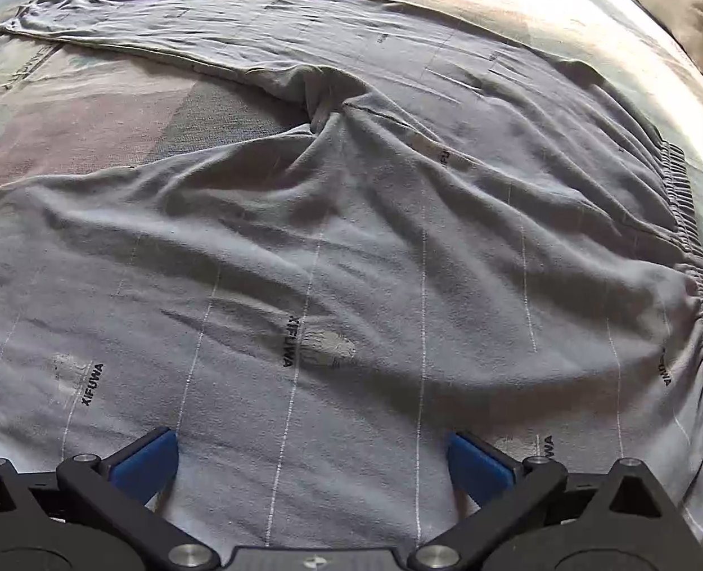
[request] What is the true 3D distance from the spot at (x=225, y=436) to the spot at (x=672, y=267), in mm?
[reply] 241 millimeters
[request] What is the true 3D distance from the spot at (x=433, y=441) to the spot at (x=503, y=258), in mm?
[reply] 88 millimeters
[request] What is the true 3D distance from the spot at (x=136, y=221) to the spot at (x=38, y=409), in mm?
[reply] 98 millimeters
[request] which is nearer, the spot at (x=503, y=258) or the spot at (x=298, y=13)
[reply] The spot at (x=503, y=258)
[request] Where along the depth axis is the spot at (x=433, y=441), counting from the camera, in mm?
[reply] 142 millimeters
[request] From the camera, how far is the spot at (x=38, y=409), in mm?
[reply] 134 millimeters
[request] Tell me the distance between the camera and the spot at (x=672, y=267). In mm, please.
[reply] 185 millimeters
[request] Range to the spot at (x=225, y=436), in mm?
[reply] 138 millimeters
